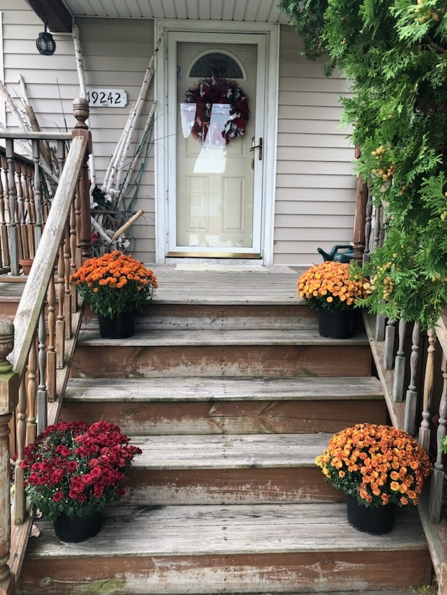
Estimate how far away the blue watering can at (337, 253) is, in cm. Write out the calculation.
Endpoints: (317, 252), (354, 250)
Physical size: about 24.4 cm
Apparent size = sqrt((354 - 317)^2 + (252 - 250)^2) = 37 px
Focal length: about 500 px
Distance from the camera = focal length * physical size / apparent size = 500 * 24.4 / 37 = 329.7 cm
